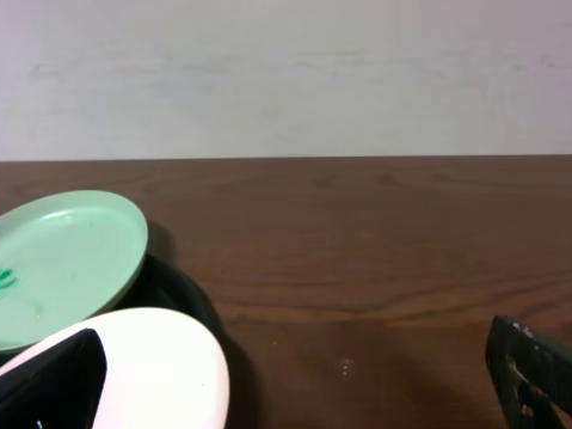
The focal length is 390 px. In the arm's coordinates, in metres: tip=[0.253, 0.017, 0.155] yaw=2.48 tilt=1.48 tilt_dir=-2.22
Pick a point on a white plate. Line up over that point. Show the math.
White plate: pixel (155, 357)
Spot straight below the gripper: below the image
Gap right in the image ~ -0.095 m
Gap up in the image ~ 0.115 m
Image right, in the arm's axes = (cos(yaw), sin(yaw)) = (cos(2.48), sin(2.48)) = (-0.789, 0.614)
Image up, in the arm's axes = (-sin(yaw), cos(yaw)) = (-0.614, -0.789)
Move = gap right * image right + gap up * image up = -0.095 * (-0.789, 0.614) + 0.115 * (-0.614, -0.789) = (0.004, -0.149) m
Goal = tip + move = (0.253, 0.017) + (0.004, -0.149) = (0.257, -0.132) m
Distance to move = sqrt(0.004**2 + (-0.149)**2) = 0.149 m
Lined up before moving (within 0.02 m)? 0.149 >= 0.02, so no
